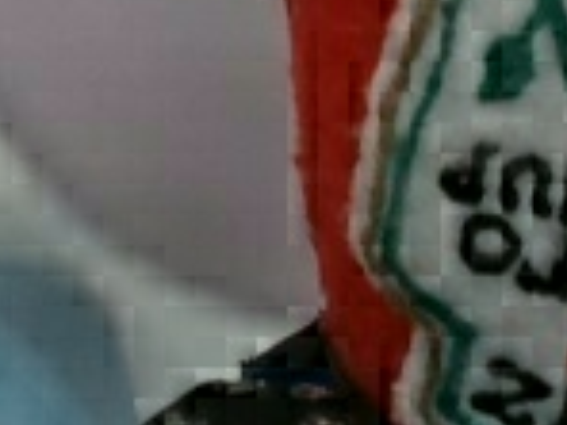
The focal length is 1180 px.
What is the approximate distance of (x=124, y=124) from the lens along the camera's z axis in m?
0.322

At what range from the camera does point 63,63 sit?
325mm

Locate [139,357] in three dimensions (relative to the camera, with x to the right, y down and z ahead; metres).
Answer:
(-0.039, 0.040, 0.326)

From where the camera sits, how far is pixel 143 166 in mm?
320

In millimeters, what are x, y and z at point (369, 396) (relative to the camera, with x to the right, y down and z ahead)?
(9, 20, 128)

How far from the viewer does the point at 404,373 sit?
0.123m

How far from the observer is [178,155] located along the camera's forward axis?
32.0cm

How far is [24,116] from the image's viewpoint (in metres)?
0.323

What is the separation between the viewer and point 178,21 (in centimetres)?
32.5

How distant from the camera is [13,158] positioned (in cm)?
32.3

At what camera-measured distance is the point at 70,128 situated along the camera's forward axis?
32.3 cm
